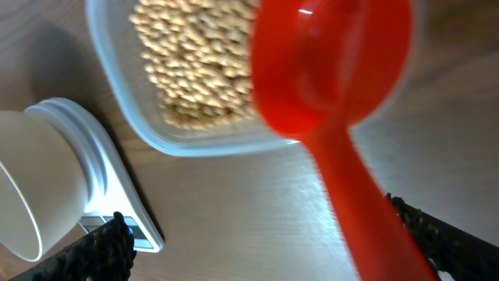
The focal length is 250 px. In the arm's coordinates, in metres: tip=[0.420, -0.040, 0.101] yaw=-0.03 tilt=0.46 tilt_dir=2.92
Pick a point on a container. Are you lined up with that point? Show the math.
Container: at (245, 136)
Spot straight below the gripper: (313, 140)
Offset right in the image ≈ -0.026 m
Offset up in the image ≈ 0.018 m
Image right, in the arm's axes = (cos(yaw), sin(yaw)) = (cos(-0.03), sin(-0.03)) = (1.000, -0.030)
Image up, in the arm's axes = (-sin(yaw), cos(yaw)) = (0.030, 1.000)
Move = offset right × image right + offset up × image up = -0.026 × (1.000, -0.030) + 0.018 × (0.030, 1.000) = (-0.025, 0.019) m
Goal = tip + move = (0.420, -0.040) + (-0.025, 0.019) = (0.395, -0.021) m
Distance to move = √((-0.025)² + 0.019²) = 0.031 m
Lined up (within 0.02 m)? 0.031 ≥ 0.02, so no
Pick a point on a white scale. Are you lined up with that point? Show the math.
White scale: at (113, 196)
Spot straight below the gripper: (313, 140)
Offset right in the image ≈ -0.227 m
Offset up in the image ≈ -0.102 m
Image right, in the arm's axes = (cos(yaw), sin(yaw)) = (cos(-0.03), sin(-0.03)) = (1.000, -0.030)
Image up, in the arm's axes = (-sin(yaw), cos(yaw)) = (0.030, 1.000)
Move = offset right × image right + offset up × image up = -0.227 × (1.000, -0.030) + (-0.102) × (0.030, 1.000) = (-0.230, -0.095) m
Goal = tip + move = (0.420, -0.040) + (-0.230, -0.095) = (0.190, -0.135) m
Distance to move = √((-0.230)² + (-0.095)²) = 0.249 m
Lined up (within 0.02 m)? 0.249 ≥ 0.02, so no
